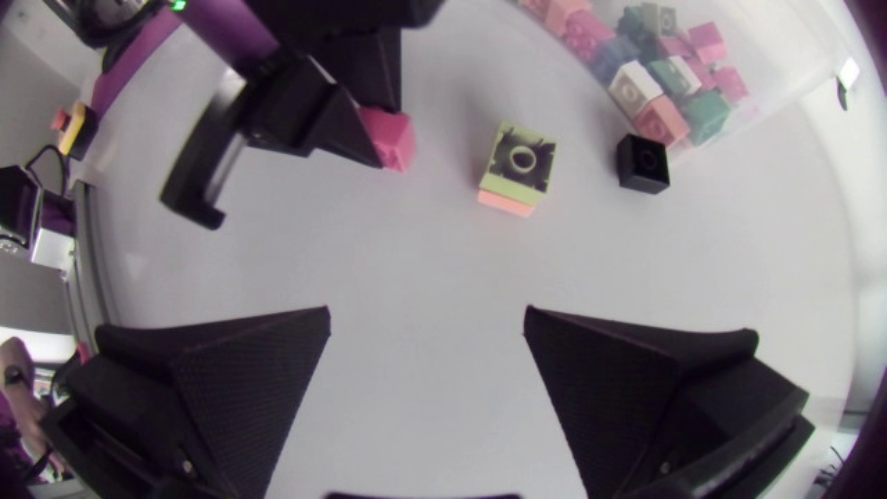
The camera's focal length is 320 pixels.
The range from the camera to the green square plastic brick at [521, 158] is 149 mm.
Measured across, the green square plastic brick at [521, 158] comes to 30 mm.
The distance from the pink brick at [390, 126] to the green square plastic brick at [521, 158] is 70 mm.
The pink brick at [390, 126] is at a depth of 160 mm.
